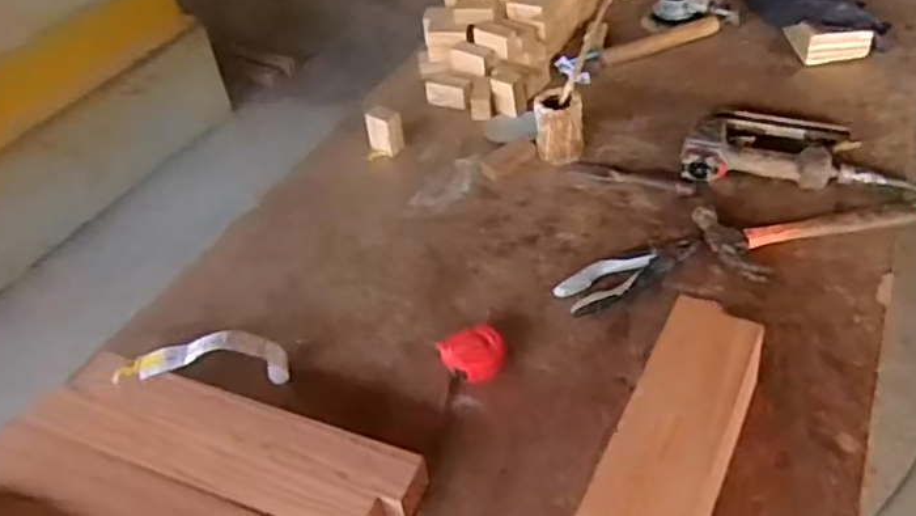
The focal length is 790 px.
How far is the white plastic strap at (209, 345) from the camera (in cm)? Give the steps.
Edges: (112, 373), (290, 374)
Physical size parallel to the image plane ≈ 18.6 cm
Apparent size = √((290 − 112)² + (374 − 373)²) = 178 px
Distance from the camera = focal length × physical size ÷ apparent size = 790 × 18.6 ÷ 178 = 82.6 cm
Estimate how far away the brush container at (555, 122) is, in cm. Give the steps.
Edges: (557, 87), (559, 166)
Physical size parallel to the image plane ≈ 11.0 cm
Apparent size = √((559 − 557)² + (166 − 87)²) = 79 px
Distance from the camera = focal length × physical size ÷ apparent size = 790 × 11.0 ÷ 79 = 110.0 cm
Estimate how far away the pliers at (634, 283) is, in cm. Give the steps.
Edges: (560, 298), (695, 239)
Physical size parallel to the image plane ≈ 17.7 cm
Apparent size = √((695 − 560)² + (298 − 239)²) = 147 px
Distance from the camera = focal length × physical size ÷ apparent size = 790 × 17.7 ÷ 147 = 95.1 cm
